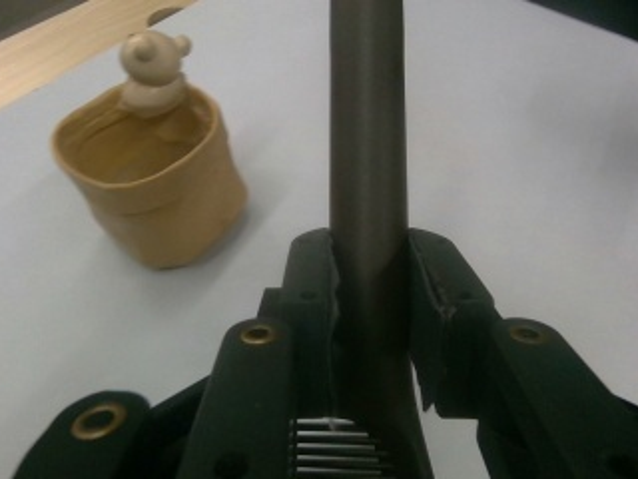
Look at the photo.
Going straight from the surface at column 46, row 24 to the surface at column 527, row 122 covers 43.2 cm.
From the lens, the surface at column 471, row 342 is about 7.2 cm away.
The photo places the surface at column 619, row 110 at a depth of 36.4 cm.
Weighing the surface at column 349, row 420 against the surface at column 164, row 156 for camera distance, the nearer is the surface at column 349, row 420.
